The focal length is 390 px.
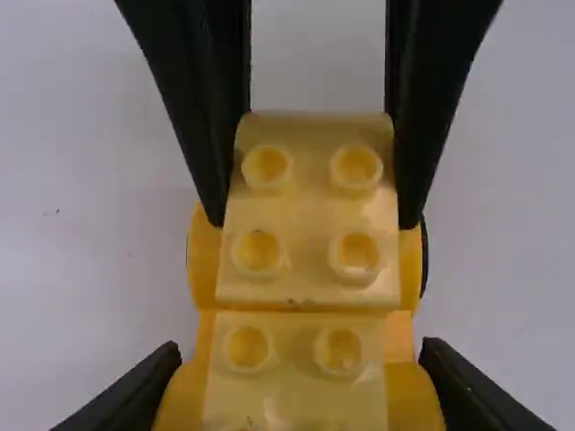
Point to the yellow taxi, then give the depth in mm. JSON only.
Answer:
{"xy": [296, 375], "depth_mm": 63}

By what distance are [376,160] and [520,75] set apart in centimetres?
12.4

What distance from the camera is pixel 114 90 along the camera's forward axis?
166 millimetres

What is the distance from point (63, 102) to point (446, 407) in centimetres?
17.7

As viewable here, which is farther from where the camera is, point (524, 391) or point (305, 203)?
point (524, 391)

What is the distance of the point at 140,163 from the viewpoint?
0.145m

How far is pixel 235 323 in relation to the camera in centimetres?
6.8

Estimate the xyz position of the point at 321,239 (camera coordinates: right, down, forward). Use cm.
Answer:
(0.6, 0.4, 7.0)

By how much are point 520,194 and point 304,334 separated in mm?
102

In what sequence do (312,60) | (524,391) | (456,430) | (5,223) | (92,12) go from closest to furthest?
(456,430) < (524,391) < (5,223) < (312,60) < (92,12)

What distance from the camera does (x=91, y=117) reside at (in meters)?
0.159

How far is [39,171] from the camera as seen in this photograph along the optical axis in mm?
147

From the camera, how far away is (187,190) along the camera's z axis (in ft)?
0.452

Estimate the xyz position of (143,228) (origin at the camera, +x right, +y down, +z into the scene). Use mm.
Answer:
(-49, 5, 131)

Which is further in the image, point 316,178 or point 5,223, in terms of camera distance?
point 5,223

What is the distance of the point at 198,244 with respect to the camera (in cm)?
8.7

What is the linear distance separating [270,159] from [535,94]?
0.431ft

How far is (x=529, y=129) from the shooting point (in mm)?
141
